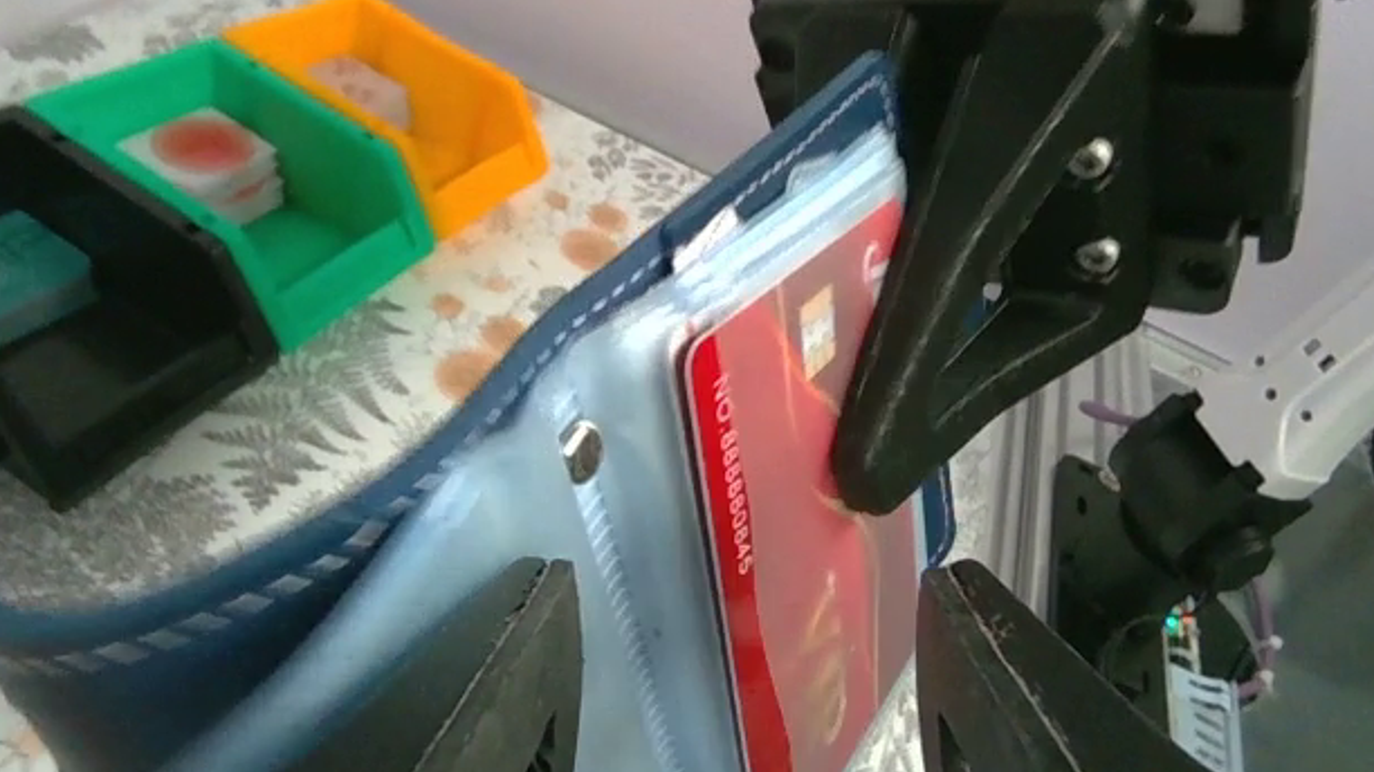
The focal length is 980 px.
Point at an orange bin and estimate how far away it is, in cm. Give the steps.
Location: (468, 146)
Edges: (312, 4), (515, 192)
Size in pixels = √((515 - 312)² + (192 - 4)²) = 277 px
True size ≈ 18.6 cm
Depth = focal length × true size / size in pixels = 980 × 18.6 / 277 = 65.8 cm
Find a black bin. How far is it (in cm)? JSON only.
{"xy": [52, 432], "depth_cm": 40.2}
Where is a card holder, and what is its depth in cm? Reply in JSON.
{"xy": [124, 674], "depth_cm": 7.3}
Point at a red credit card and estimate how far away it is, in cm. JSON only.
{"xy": [818, 568], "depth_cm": 13.4}
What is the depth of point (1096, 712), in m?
0.063
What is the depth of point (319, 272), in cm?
51.4
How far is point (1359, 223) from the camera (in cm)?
73.9
